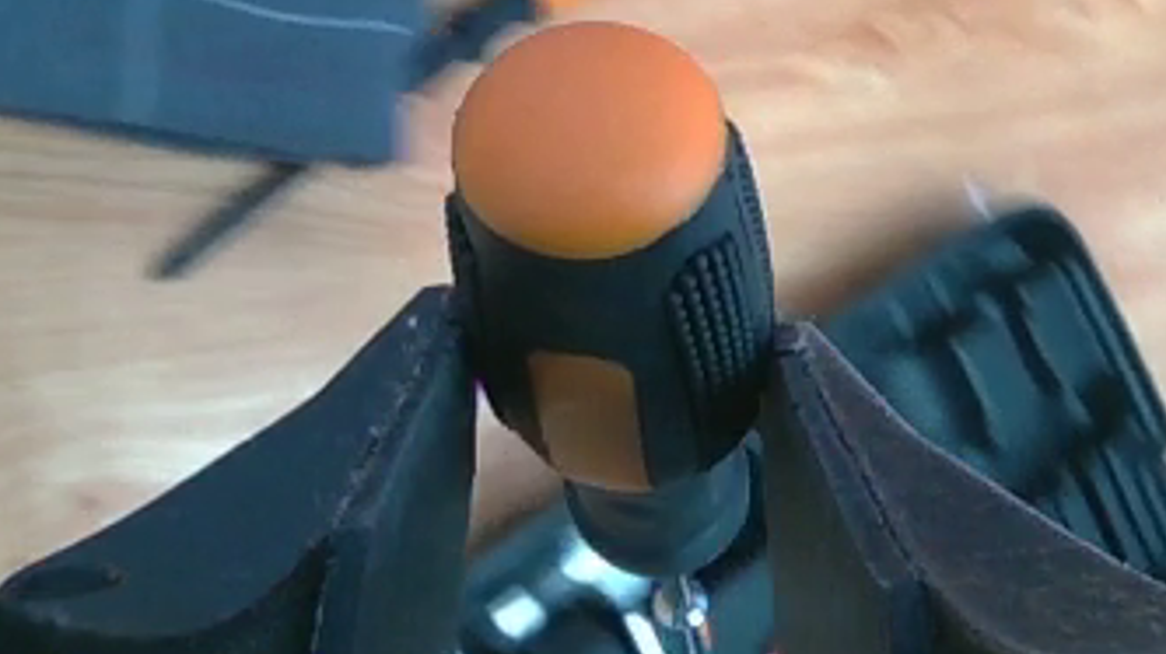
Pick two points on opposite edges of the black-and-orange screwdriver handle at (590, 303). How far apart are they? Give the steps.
True size ~ 3.0 cm
Endpoints: (465, 317), (771, 283)
Size in the image = sqrt((771 - 465)**2 + (317 - 283)**2) = 308 px
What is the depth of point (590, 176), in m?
0.115
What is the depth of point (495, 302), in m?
0.126
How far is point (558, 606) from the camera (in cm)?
33.8
